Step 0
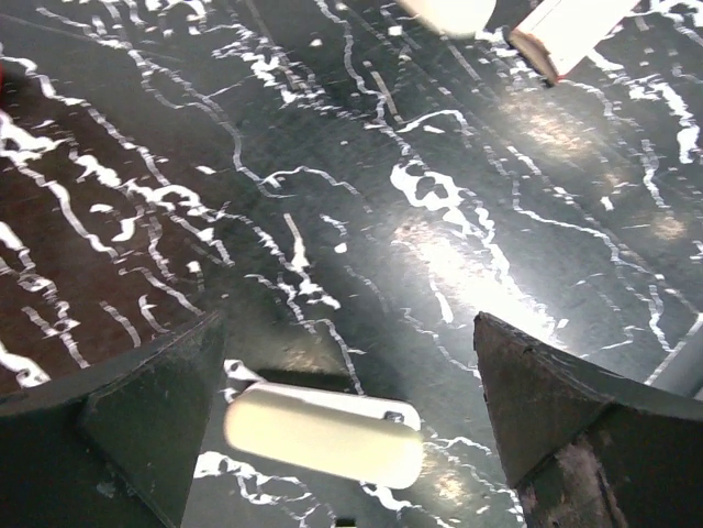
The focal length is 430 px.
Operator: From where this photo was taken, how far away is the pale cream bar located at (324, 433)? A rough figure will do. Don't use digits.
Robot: twenty-one centimetres
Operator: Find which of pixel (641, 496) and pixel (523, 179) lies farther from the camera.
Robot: pixel (523, 179)
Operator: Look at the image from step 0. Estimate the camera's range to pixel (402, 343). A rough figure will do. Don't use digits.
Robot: twenty-six centimetres
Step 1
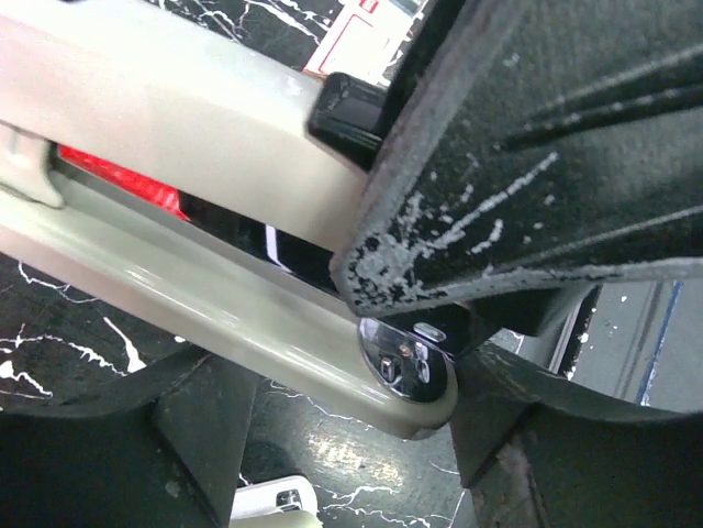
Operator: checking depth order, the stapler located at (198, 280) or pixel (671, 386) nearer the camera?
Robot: the stapler located at (198, 280)
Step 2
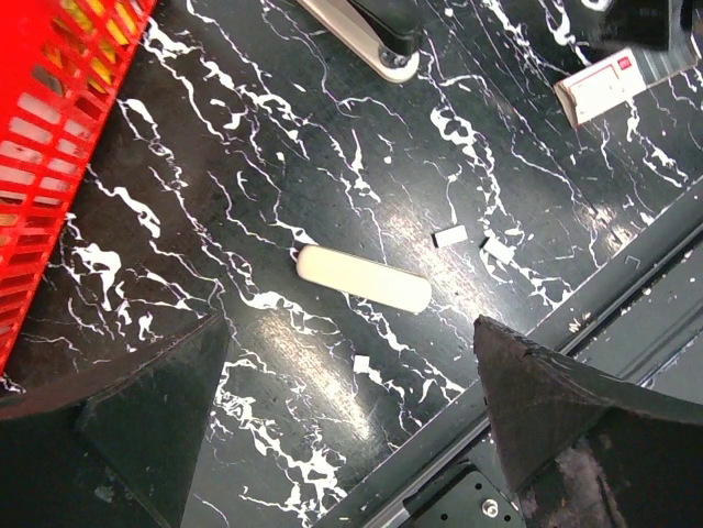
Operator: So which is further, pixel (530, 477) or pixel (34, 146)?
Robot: pixel (34, 146)
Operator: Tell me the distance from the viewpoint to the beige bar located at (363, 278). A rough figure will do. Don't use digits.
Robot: thirty-two centimetres
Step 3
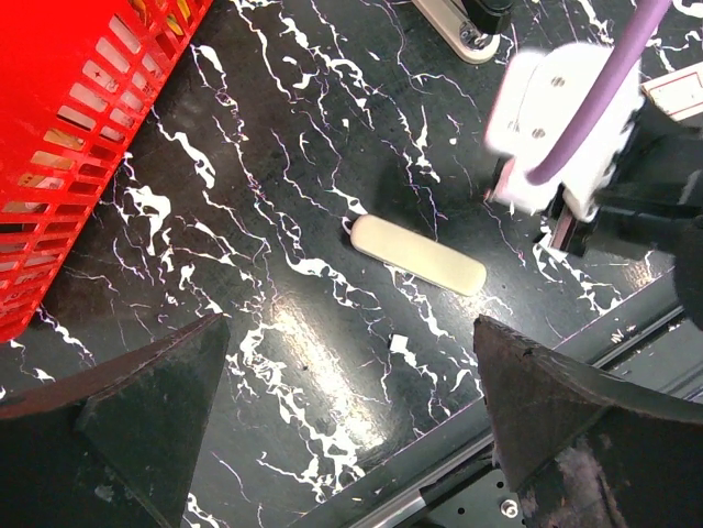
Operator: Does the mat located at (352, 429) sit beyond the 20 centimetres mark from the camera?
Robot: yes
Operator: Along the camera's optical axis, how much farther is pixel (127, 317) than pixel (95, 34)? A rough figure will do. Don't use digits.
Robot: twelve centimetres
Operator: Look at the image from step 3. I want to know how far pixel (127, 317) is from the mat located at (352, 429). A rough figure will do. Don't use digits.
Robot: twenty-one centimetres
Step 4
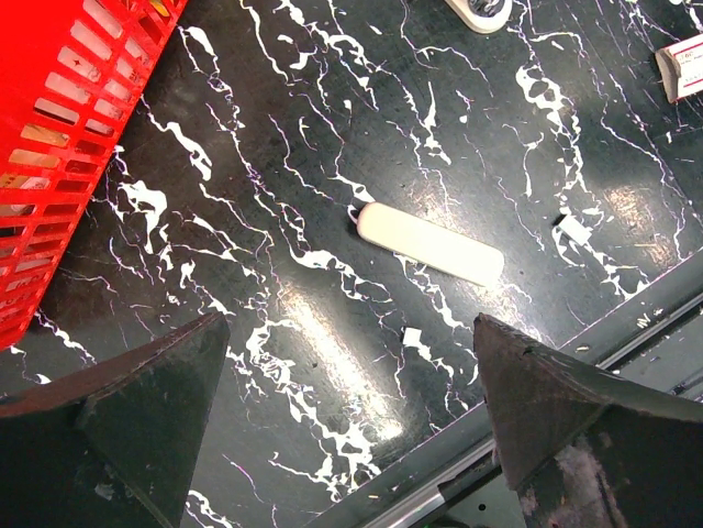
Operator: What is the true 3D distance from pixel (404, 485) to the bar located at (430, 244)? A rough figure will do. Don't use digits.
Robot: twenty-two centimetres
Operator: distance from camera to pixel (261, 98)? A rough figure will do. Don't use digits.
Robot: thirty-three centimetres
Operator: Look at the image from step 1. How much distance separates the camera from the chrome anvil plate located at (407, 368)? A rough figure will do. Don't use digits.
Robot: ten centimetres
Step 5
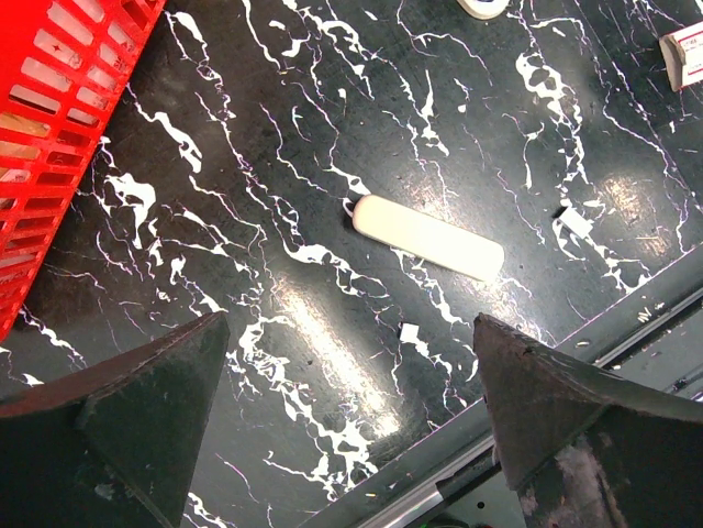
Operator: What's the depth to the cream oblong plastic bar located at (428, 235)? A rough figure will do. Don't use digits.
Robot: twenty-eight centimetres
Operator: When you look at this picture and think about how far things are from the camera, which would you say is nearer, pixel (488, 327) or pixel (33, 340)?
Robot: pixel (488, 327)
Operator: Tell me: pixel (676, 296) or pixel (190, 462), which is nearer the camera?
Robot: pixel (190, 462)
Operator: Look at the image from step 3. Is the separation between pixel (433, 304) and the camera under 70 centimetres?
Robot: yes
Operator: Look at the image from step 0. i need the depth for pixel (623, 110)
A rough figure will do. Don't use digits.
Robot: twenty-six centimetres
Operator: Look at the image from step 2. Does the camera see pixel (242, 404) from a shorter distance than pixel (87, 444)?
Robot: no
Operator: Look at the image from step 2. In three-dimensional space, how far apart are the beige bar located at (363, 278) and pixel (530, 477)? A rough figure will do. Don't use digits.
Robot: twenty-three centimetres
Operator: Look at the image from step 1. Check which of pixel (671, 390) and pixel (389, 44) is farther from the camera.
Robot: pixel (671, 390)
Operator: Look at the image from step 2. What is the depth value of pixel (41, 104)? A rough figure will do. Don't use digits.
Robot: twenty-six centimetres
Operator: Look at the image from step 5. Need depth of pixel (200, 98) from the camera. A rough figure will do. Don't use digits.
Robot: thirty-two centimetres
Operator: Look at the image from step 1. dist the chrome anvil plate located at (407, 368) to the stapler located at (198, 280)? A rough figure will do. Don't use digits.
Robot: five centimetres
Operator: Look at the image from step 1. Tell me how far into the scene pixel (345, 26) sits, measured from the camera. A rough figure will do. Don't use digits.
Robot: twenty-six centimetres
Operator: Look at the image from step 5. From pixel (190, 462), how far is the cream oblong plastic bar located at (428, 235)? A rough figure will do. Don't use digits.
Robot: twenty centimetres
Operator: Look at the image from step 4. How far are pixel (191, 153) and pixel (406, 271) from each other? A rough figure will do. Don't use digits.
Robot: nineteen centimetres
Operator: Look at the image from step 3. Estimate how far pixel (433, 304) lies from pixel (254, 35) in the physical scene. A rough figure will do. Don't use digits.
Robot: twenty-seven centimetres
